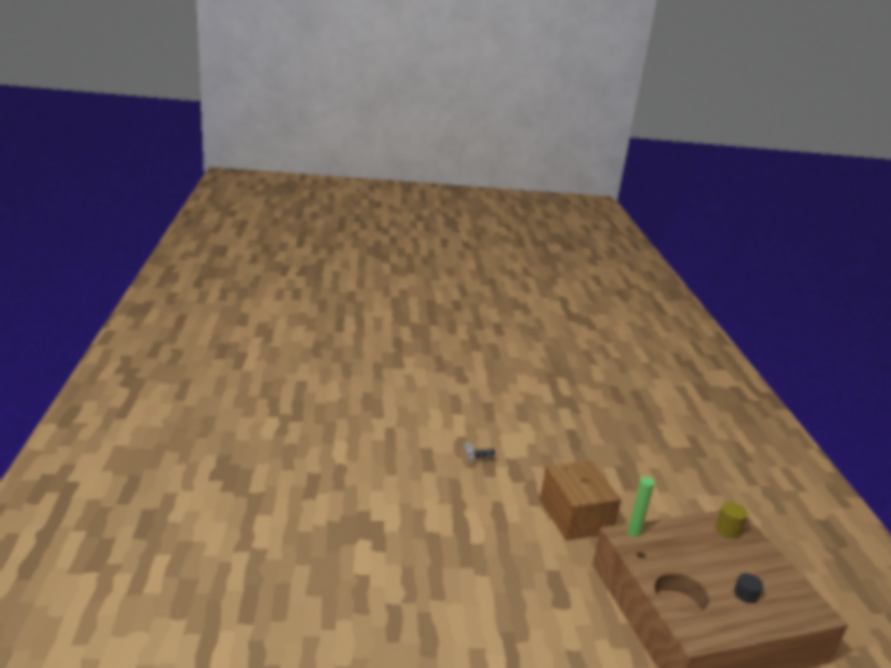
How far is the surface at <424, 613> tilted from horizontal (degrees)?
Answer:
0
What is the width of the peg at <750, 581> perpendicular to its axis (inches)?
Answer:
0.8
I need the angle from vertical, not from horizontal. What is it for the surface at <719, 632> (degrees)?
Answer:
90
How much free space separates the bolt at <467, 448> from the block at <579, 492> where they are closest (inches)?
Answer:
2.8
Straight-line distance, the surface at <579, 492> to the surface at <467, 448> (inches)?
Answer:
5.4
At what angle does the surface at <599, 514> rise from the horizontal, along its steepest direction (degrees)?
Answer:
90
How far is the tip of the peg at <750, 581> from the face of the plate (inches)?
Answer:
0.5
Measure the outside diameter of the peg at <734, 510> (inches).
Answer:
0.9
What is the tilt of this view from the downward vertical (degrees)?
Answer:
63
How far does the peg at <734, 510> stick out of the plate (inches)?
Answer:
0.9
